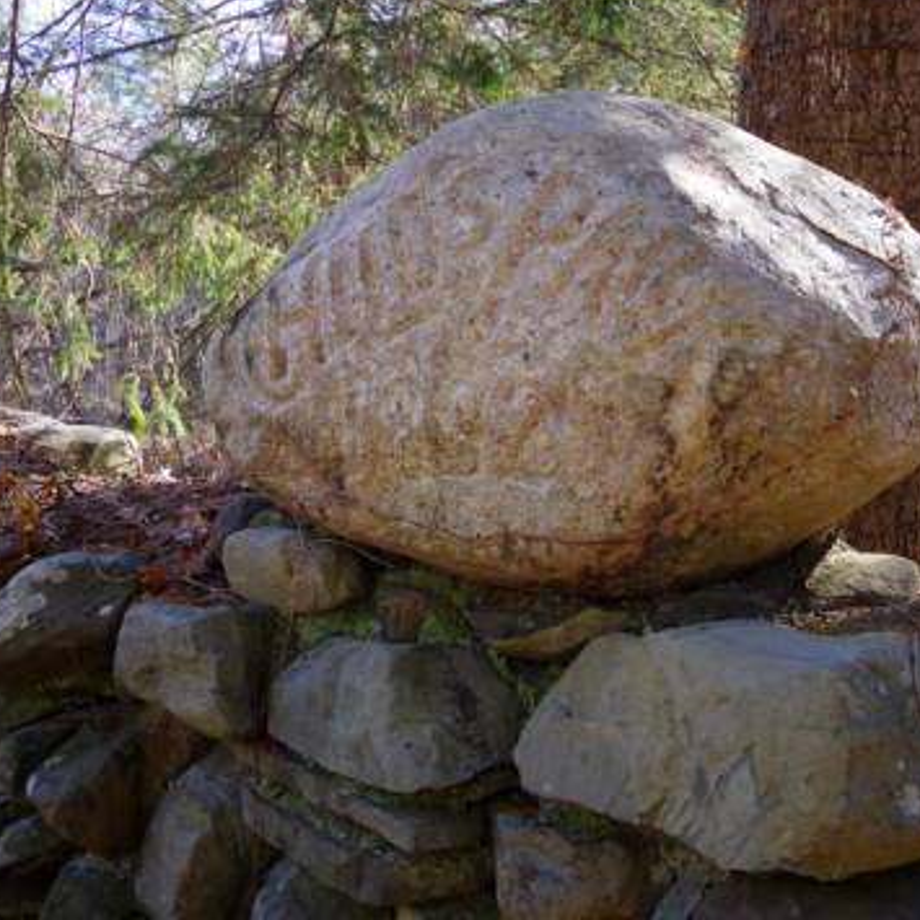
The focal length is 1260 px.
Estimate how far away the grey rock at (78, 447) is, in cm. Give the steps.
Edges: (29, 441), (142, 452)
Actual size ≈ 34.4 cm
Size in the image = √((142 − 29)² + (452 − 441)²) = 114 px
Depth = focal length × actual size / size in the image = 1260 × 34.4 / 114 = 380.2 cm
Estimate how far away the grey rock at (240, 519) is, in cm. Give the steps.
Edges: (208, 553), (267, 500)
Actual size ≈ 17.9 cm
Size in the image = √((267 − 208)² + (553 − 500)²) = 79 px
Depth = focal length × actual size / size in the image = 1260 × 17.9 / 79 = 285.5 cm
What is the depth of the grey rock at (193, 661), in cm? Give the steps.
Edges: (112, 669), (271, 669)
Actual size ≈ 31.7 cm
Size in the image = 271 − 112 = 159 px
Depth = focal length × actual size / size in the image = 1260 × 31.7 / 159 = 251.2 cm
